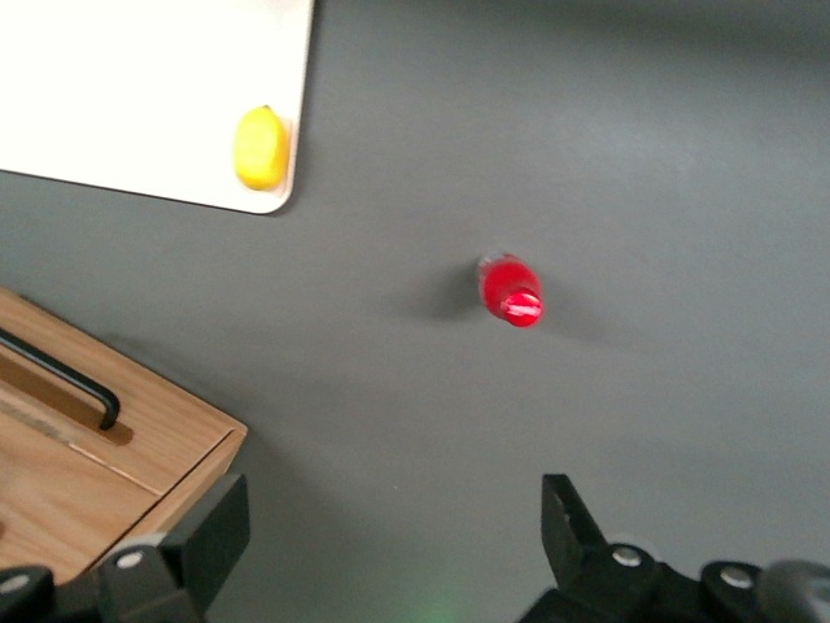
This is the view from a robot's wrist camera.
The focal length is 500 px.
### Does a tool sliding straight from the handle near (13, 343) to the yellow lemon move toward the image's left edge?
no

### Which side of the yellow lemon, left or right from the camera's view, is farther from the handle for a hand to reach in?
right

